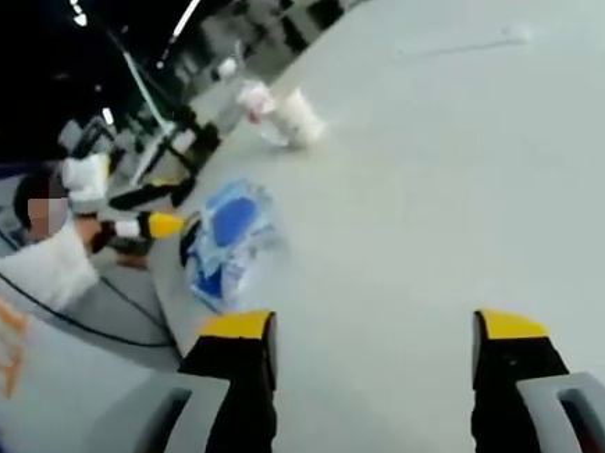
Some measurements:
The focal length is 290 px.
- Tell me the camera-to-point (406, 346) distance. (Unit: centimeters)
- 19 cm
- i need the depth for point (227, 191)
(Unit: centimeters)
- 48 cm
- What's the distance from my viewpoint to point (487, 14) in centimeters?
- 32 cm
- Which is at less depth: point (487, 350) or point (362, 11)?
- point (487, 350)
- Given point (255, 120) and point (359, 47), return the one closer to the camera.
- point (255, 120)
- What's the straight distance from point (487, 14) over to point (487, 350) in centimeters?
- 53 cm
